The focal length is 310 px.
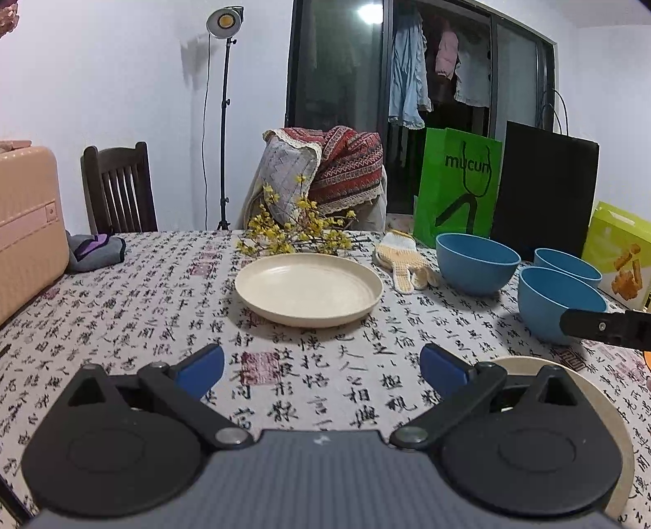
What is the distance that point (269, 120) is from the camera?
1.78 metres

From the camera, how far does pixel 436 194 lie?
0.65 meters

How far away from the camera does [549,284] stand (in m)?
0.40

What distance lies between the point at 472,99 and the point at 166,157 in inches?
114.02

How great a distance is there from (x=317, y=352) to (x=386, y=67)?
217.6cm

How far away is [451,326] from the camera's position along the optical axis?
382 millimetres

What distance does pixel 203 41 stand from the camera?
4.631 feet

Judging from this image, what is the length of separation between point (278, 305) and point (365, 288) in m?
0.13

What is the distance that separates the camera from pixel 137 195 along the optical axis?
999 millimetres

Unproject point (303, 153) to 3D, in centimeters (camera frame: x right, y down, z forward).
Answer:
(-7.7, -39.3, 104.2)

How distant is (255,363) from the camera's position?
11.64 inches

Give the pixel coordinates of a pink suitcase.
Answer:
(25,227)

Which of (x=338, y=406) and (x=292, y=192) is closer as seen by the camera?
(x=338, y=406)

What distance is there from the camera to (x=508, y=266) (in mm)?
404

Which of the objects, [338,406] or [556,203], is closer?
[338,406]

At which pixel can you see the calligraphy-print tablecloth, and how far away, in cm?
[132,309], 36.0 cm

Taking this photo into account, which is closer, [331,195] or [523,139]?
[523,139]

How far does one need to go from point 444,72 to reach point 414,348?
9.331 feet

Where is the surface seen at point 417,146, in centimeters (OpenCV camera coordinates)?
(108.6, -139.6, 333.1)
